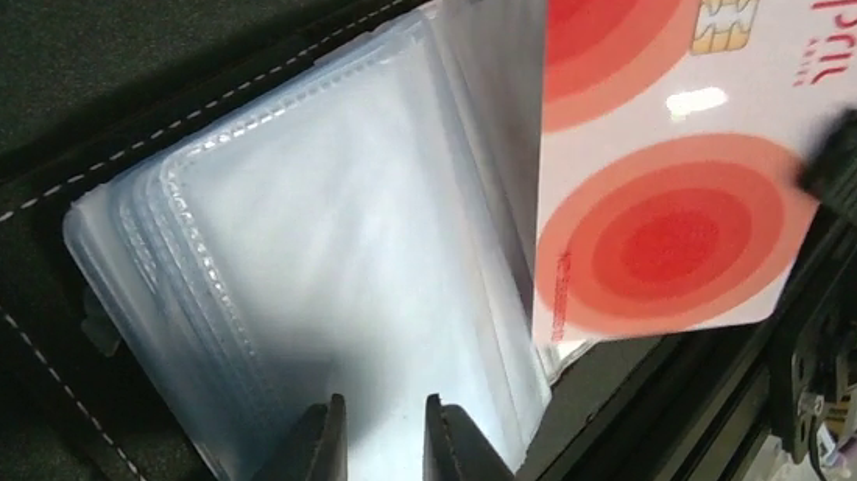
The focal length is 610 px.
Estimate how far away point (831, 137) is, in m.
0.106
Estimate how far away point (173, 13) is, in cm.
8.5
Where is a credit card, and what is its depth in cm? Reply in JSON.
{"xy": [669, 140], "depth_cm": 10.5}
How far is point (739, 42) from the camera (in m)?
0.094
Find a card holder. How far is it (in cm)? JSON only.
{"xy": [335, 252], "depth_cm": 9.5}
